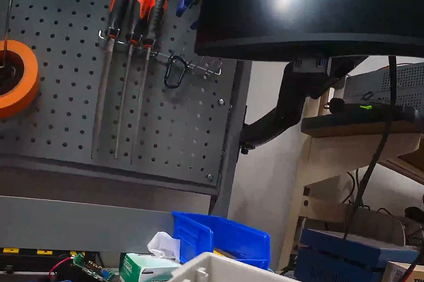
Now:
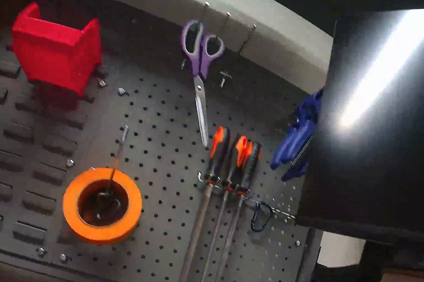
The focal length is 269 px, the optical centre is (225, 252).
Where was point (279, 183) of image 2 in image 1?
[191, 34]
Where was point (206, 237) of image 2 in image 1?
[116, 98]
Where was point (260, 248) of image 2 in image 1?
[179, 107]
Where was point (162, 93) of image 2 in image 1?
out of view
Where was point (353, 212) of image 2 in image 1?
[250, 28]
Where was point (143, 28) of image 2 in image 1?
out of view
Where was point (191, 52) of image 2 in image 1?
out of view
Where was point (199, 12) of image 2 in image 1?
out of view
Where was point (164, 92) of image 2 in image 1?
out of view
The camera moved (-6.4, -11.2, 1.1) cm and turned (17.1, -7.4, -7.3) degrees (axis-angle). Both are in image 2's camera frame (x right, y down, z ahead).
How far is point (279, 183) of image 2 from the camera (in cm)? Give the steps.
In image 1: (191, 34)
Lens distortion: too large to triangulate
Depth by eye ≈ 55.0 cm
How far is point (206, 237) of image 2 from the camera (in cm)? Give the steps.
In image 1: (116, 98)
Lens distortion: too large to triangulate
Depth by eye ≈ 49.9 cm
